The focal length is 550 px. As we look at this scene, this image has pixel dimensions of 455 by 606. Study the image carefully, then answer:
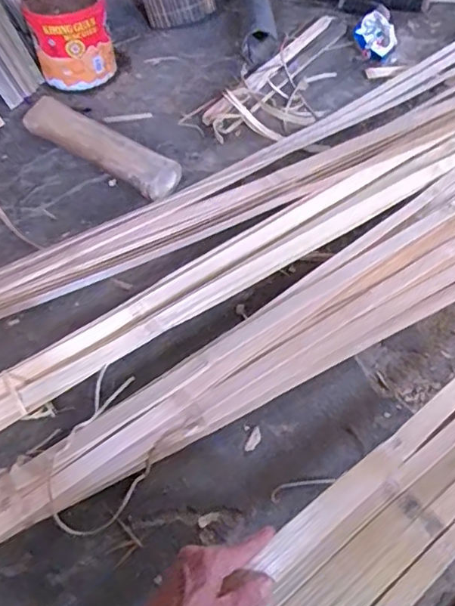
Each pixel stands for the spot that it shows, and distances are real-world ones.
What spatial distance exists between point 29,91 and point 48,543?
88.6cm

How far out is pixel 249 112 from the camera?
39.00 inches

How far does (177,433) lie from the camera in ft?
2.10

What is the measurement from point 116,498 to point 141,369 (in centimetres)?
15.6

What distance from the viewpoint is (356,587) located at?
55.6 centimetres

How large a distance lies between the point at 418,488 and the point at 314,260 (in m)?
0.32

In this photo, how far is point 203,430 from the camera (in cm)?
64.5

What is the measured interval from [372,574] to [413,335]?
28.7 centimetres

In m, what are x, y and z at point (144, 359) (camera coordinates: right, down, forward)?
(-0.104, 0.069, 0.708)

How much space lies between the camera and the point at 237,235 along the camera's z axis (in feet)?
2.64

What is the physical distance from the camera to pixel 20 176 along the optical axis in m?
0.93

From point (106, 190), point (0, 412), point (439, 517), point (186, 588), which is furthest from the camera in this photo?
point (106, 190)

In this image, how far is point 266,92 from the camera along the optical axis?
3.371ft

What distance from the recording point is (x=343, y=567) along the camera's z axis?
0.57m

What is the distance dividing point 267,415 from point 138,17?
0.97 metres

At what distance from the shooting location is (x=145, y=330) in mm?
708

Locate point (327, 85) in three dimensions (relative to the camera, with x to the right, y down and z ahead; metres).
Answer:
(0.198, -0.431, 1.050)

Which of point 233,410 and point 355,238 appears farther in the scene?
point 355,238

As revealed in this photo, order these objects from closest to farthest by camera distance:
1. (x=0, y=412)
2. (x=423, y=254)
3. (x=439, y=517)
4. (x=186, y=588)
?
(x=186, y=588)
(x=439, y=517)
(x=0, y=412)
(x=423, y=254)

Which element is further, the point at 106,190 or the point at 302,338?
the point at 106,190

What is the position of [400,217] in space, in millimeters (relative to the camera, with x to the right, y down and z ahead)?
(256, -127, 808)

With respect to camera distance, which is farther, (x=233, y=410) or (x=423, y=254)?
(x=423, y=254)

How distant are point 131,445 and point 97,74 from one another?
754mm
